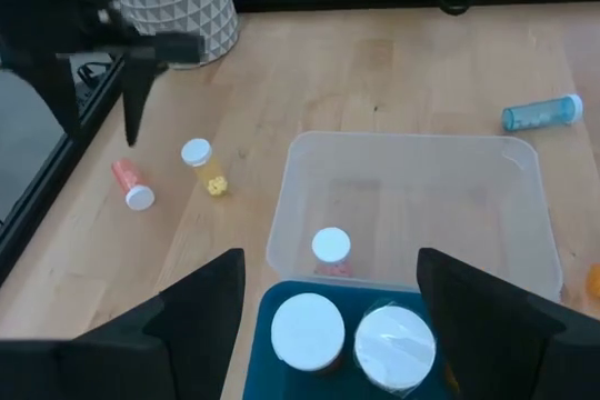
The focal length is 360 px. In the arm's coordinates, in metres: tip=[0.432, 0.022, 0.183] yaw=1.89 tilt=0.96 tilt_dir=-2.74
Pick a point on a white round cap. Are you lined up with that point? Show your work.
White round cap: pixel (309, 326)
Going straight down, the gripper lands at: (348, 364)
Offset right in the picture ≈ -0.021 m
Offset up in the picture ≈ 0.016 m
Picture right, in the arm's axes = (cos(yaw), sin(yaw)) = (cos(1.89), sin(1.89)) = (-0.314, 0.949)
Picture up, in the arm's axes = (-sin(yaw), cos(yaw)) = (-0.949, -0.314)
Move = offset right × picture right + offset up × picture up = -0.021 × (-0.314, 0.949) + 0.016 × (-0.949, -0.314) = (-0.009, -0.025) m
New position = tip + move = (0.432, 0.022) + (-0.009, -0.025) = (0.423, -0.003) m
Length of the move = √((-0.009)² + (-0.025)²) = 0.027 m
Lined up (within 0.02 m)? 0.027 ≥ 0.02, so no
